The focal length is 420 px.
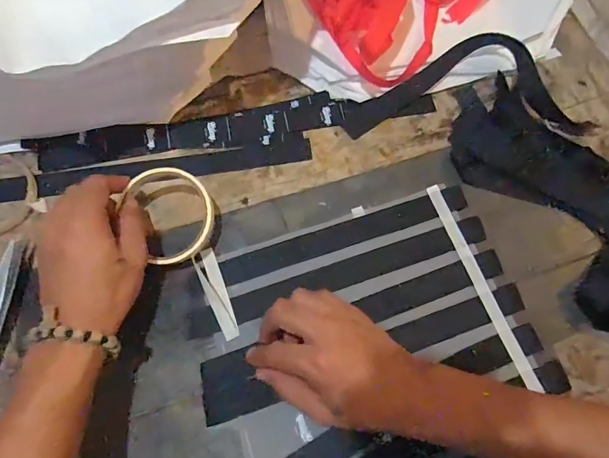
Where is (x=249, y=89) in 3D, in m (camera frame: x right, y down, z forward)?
(-0.062, -0.156, 0.461)

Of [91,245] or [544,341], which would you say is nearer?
[91,245]

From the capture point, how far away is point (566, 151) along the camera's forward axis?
44.0cm

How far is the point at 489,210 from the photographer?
16.47 inches

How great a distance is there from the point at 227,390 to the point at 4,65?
296 mm

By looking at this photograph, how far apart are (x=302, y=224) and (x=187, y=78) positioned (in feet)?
0.63

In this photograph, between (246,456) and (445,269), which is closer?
(246,456)

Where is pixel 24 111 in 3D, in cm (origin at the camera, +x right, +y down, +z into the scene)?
(-26.5, -11.1, 39.3)

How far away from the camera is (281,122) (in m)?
0.45

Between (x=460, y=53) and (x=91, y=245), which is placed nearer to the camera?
(x=91, y=245)

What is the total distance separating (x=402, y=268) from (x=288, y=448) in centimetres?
19.1

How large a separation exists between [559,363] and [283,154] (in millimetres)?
322

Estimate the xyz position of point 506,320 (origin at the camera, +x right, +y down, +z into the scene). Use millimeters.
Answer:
(182, 83, 384)

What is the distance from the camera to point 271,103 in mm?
455

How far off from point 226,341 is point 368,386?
5.17 inches

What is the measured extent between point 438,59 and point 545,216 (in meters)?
0.20

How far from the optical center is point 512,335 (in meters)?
0.38

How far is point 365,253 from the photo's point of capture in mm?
419

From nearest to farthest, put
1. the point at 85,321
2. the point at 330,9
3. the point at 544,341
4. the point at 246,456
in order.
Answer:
the point at 85,321
the point at 246,456
the point at 544,341
the point at 330,9

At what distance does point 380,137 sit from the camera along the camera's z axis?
44.7 centimetres

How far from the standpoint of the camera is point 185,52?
1.369 feet

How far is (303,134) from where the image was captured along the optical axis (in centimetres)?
44.7

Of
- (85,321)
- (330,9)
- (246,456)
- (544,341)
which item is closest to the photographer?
(85,321)
